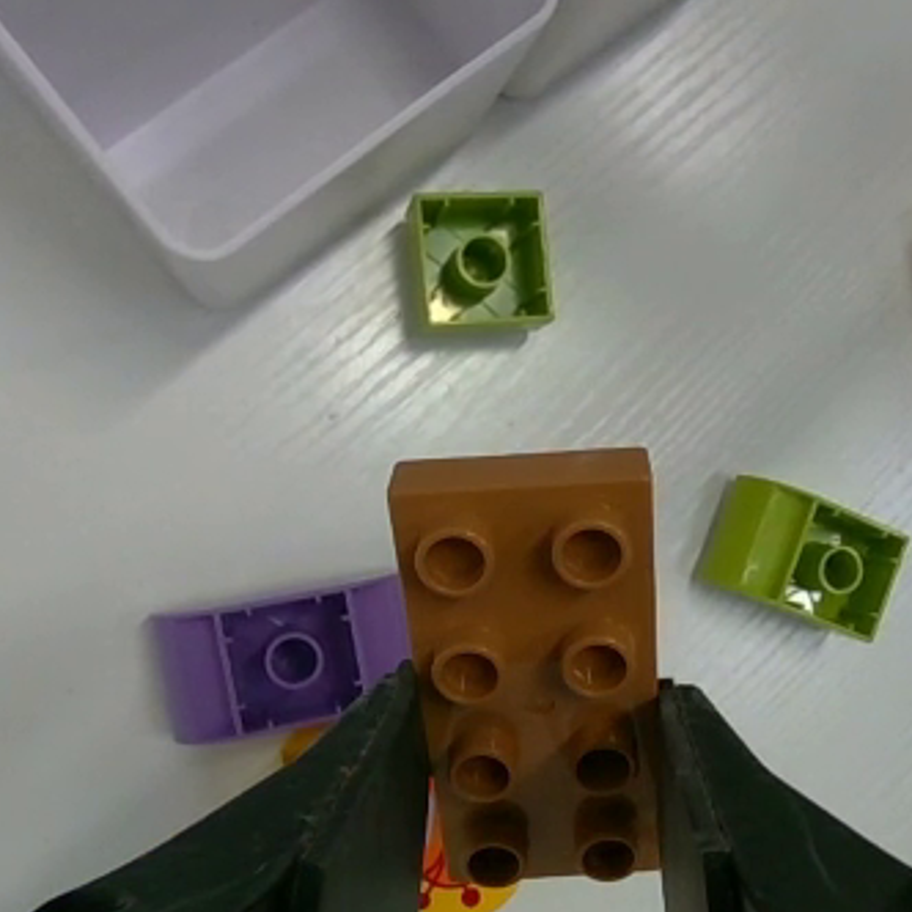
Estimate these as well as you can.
If the camera's near clipping plane were pushed steadily outward, which of the green brick at [792, 553] or the orange brick at [523, 553] would get clipped first?
The orange brick.
If the camera image is displayed rotated a half-turn, which side, left or right, would the green brick at [792, 553] be on relative to the orange brick at [523, 553]?
Left.
